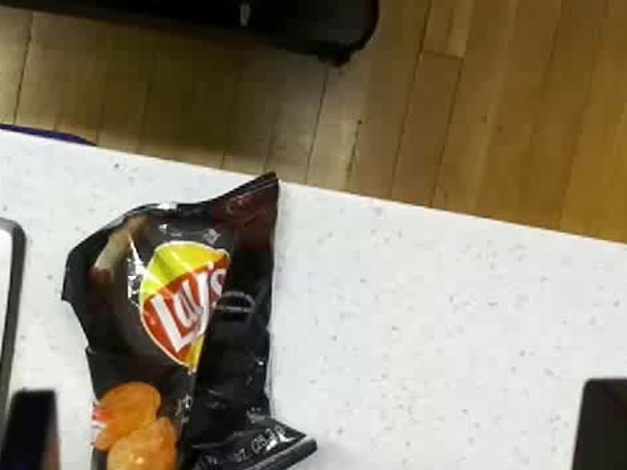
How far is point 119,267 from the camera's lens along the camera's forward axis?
427 mm

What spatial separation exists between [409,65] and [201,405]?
100.3cm

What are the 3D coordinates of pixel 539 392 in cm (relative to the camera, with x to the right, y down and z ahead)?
(10.8, 7.9, 49.9)

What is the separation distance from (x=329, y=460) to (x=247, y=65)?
0.933 meters

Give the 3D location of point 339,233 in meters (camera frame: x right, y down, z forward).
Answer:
(0.011, -0.001, 0.483)

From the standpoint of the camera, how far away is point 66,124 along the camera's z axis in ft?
4.294

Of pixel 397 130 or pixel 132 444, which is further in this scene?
pixel 397 130

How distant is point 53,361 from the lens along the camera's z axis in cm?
46.1

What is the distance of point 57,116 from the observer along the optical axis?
130.7 cm

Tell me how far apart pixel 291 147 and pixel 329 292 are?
2.914 feet

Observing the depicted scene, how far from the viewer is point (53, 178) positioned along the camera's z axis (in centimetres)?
46.1

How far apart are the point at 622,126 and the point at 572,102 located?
0.247 ft

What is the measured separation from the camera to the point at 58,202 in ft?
1.515

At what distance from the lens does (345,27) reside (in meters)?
1.275

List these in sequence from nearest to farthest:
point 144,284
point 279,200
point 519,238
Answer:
point 144,284
point 279,200
point 519,238

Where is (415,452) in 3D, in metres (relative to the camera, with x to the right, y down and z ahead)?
(0.049, 0.108, 0.490)

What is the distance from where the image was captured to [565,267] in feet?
1.645

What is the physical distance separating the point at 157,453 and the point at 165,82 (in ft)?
3.166

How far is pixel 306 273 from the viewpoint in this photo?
48.1 centimetres

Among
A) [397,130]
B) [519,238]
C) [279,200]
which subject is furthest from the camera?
[397,130]

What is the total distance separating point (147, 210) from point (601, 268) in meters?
0.224
